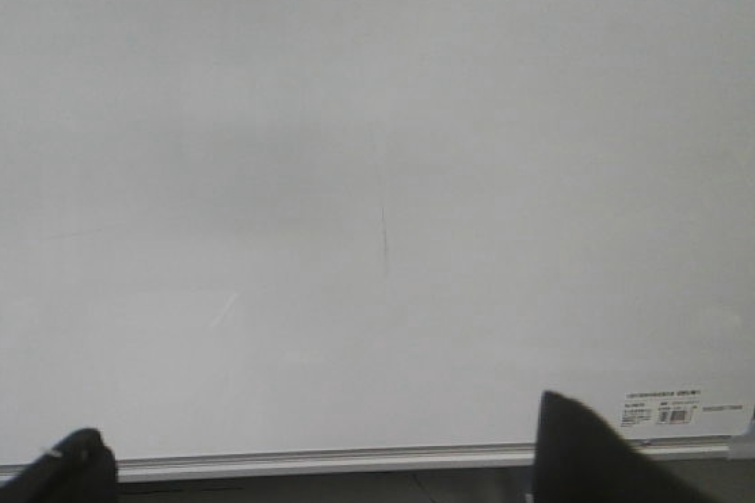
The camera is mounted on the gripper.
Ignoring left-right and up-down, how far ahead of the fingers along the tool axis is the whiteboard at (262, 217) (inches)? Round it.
10 inches
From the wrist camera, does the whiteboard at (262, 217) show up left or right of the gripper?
Left
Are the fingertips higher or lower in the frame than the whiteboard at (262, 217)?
Lower
